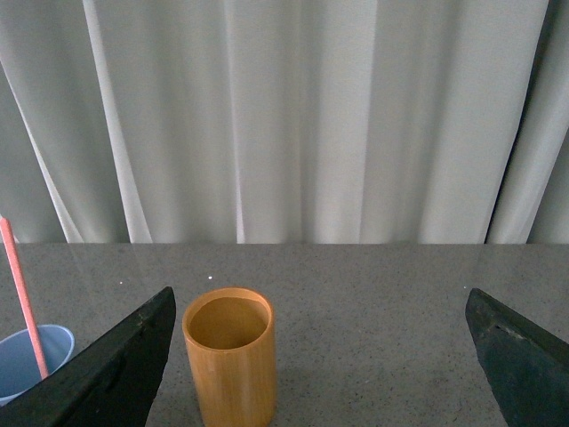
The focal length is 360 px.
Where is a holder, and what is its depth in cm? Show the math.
Pixel: (229, 367)
Opposite edges: (188, 358), (275, 356)
Size in pixels = √((275 − 188)² + (358 − 356)²) = 87 px
True size ≈ 7.6 cm
Distance from the camera = focal length × true size / size in pixels = 360 × 7.6 / 87 = 31.4 cm
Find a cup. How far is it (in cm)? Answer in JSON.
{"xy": [32, 354], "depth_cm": 34.0}
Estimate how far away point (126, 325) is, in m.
0.082
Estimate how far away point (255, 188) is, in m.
0.597
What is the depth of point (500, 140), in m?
0.549
